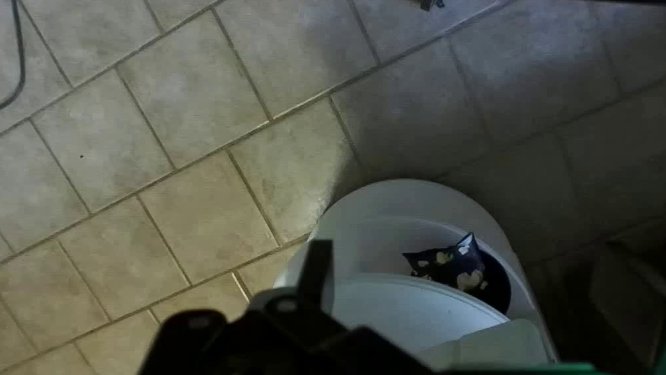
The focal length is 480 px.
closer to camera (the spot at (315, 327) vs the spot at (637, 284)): the spot at (315, 327)
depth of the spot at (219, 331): 10.6 cm
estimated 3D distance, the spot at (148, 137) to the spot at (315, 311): 95.5 cm
